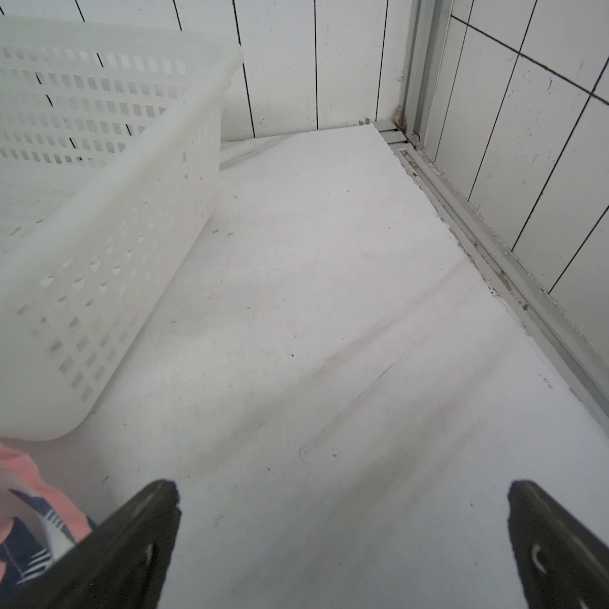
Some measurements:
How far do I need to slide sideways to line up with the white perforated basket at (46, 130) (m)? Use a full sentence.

Measured left/right from the fingertips, the white perforated basket at (46, 130) sits 0.263 m to the left.

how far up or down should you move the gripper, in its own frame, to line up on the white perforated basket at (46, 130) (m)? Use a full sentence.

The up/down offset of the white perforated basket at (46, 130) from the tool axis, in the gripper's own frame, is 0.082 m up.

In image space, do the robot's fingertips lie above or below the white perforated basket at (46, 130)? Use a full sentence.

The robot's fingertips appear below the white perforated basket at (46, 130) in the image.

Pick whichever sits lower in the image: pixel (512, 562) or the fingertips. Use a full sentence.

Pixel (512, 562) is lower in the image.

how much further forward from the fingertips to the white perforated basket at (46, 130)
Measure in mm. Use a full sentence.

The remaining forward travel before the fingers are even with the white perforated basket at (46, 130) is 262 mm.

